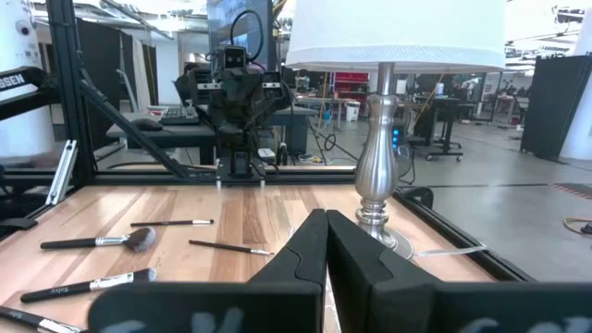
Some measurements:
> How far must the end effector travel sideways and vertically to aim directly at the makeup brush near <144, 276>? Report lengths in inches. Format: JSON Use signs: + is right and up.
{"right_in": -8.2, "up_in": -8.3}
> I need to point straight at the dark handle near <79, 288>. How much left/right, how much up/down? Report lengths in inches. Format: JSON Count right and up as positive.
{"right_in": -10.6, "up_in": -8.0}
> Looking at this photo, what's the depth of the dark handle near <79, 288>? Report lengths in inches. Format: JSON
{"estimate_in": 13.9}
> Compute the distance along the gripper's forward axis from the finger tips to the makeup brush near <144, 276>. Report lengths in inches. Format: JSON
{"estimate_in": 8.5}
